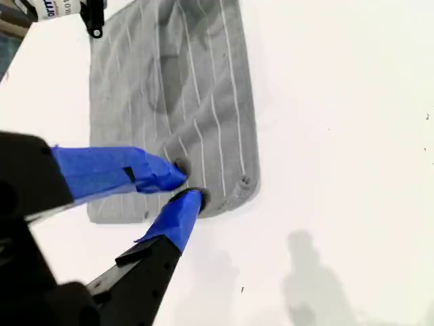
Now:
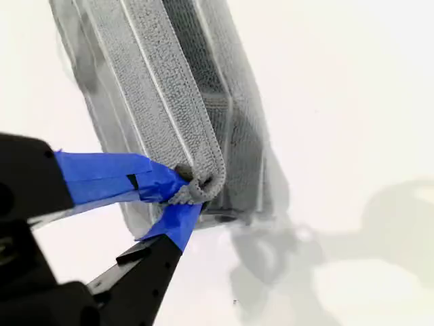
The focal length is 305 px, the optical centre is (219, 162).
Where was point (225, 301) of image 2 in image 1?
[250, 307]
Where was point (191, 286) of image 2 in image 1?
[223, 289]
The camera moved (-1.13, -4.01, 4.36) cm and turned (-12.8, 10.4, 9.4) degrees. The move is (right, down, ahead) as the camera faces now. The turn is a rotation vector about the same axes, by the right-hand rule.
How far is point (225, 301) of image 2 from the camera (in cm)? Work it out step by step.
Same point in image 1: (250, 307)
Lens distortion: small
Without the rotation = (250, 307) rotated by (12.8, -10.4, -9.4) degrees = (210, 228)
Shift in y = 228 - 301 = -73 px
Pixels from centre = 228 - 162 = 66 px
Depth = (focal length * move down - pixels from centre * move ahead) / shift = (305 * (-4.01) - 66 * 4.36) / (-73) = (-1223.05 - 287.76) / (-73) = -1510.81 / (-73) = 20.7 cm
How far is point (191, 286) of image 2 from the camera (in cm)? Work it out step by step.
Same point in image 1: (223, 289)
Lens distortion: small
Without the rotation = (223, 289) rotated by (12.8, -10.4, -9.4) degrees = (183, 218)
Shift in y = 218 - 286 = -68 px
Pixels from centre = 218 - 162 = 56 px
Depth = (focal length * move down - pixels from centre * move ahead) / shift = (305 * (-4.01) - 56 * 4.36) / (-68) = (-1223.05 - 244.16) / (-68) = -1467.21 / (-68) = 21.6 cm
